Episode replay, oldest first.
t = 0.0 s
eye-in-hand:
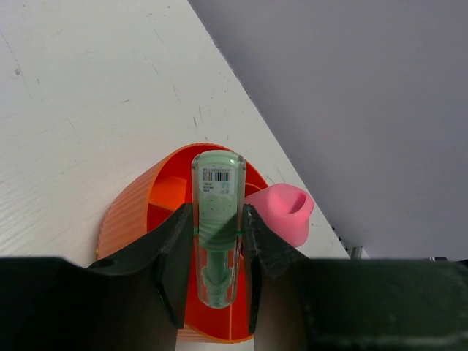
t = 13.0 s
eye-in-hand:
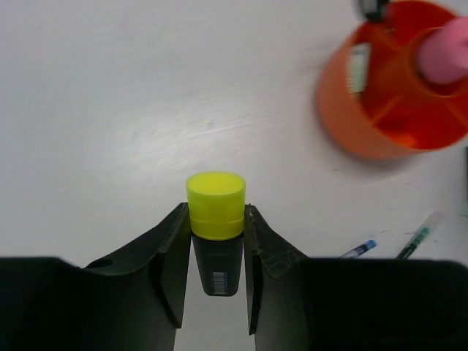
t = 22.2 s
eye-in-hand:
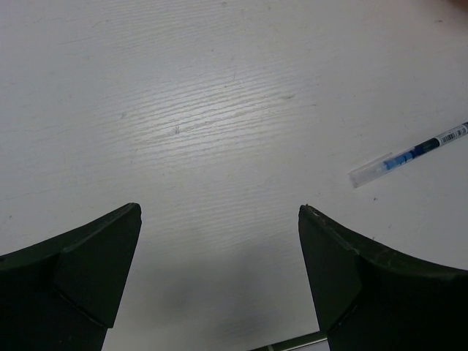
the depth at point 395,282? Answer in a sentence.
The depth at point 395,282 is 6.2 centimeters.

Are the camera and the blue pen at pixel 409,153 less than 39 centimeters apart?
yes

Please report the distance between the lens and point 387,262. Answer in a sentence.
The distance between the lens and point 387,262 is 7.5 centimeters.

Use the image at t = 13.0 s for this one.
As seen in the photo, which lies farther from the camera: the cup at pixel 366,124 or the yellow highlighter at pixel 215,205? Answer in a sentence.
Comparing the cup at pixel 366,124 with the yellow highlighter at pixel 215,205, the object at greater depth is the cup.

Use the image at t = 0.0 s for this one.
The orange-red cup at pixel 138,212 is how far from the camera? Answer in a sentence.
The orange-red cup at pixel 138,212 sits 17.6 centimeters from the camera.

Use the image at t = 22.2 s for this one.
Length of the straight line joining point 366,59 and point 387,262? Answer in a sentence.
The straight-line distance between point 366,59 and point 387,262 is 24.2 centimeters.

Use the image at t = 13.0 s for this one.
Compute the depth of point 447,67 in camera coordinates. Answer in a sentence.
By my estimate, point 447,67 is 21.6 centimeters from the camera.

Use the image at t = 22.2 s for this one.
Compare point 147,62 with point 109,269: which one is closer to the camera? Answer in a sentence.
Depth-wise, of point 147,62 and point 109,269, the nearer is point 109,269.

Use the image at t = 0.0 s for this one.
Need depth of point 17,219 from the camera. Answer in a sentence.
The camera sees point 17,219 at a depth of 20.3 centimeters.

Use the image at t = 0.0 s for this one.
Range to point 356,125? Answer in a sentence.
Point 356,125 sits 50.8 centimeters from the camera.

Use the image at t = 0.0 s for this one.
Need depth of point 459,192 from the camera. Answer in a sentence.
By my estimate, point 459,192 is 49.1 centimeters from the camera.

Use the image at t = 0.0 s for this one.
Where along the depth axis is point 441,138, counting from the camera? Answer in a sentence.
The camera is separated from point 441,138 by 46.2 centimeters.

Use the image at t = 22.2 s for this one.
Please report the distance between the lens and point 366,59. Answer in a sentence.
Point 366,59 sits 26.0 centimeters from the camera.

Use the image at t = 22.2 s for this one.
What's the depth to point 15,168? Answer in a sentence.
The distance between the camera and point 15,168 comes out to 24.2 centimeters.

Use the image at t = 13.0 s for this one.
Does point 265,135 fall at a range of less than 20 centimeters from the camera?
no

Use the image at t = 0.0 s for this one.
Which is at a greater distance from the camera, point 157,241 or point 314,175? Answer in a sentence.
Given point 157,241 and point 314,175, the farther one from the lens is point 314,175.

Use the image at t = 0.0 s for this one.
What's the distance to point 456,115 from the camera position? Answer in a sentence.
Along the camera's viewing axis, point 456,115 is 43.9 centimeters out.

